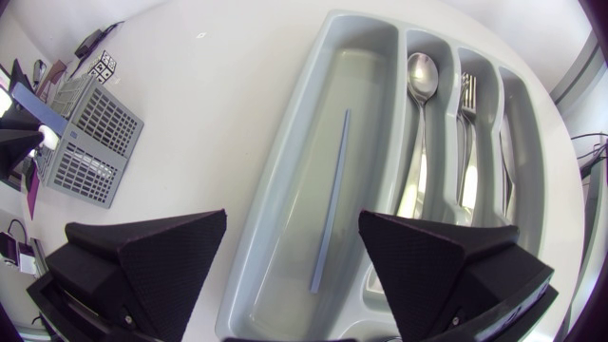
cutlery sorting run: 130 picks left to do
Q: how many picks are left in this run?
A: There are 130 picks left to do.
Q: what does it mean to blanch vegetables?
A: boil briefly, then chill in ice water
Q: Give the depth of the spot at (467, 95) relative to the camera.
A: It's 191 millimeters away.
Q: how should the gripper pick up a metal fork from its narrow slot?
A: Close gently on the handle from above, keeping the fingers clear of the slot walls.
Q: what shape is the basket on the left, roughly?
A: boxy, with grid-like sides
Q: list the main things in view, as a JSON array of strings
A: ["cutlery tray", "spoon", "fork", "thin blue-grey stick", "grey basket", "white table", "black gripper fingers"]
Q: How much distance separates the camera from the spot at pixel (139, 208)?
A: The camera is 213 millimeters from the spot at pixel (139, 208).
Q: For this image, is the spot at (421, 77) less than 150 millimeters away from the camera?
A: No.
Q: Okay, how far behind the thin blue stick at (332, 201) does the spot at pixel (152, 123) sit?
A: 76 millimeters.
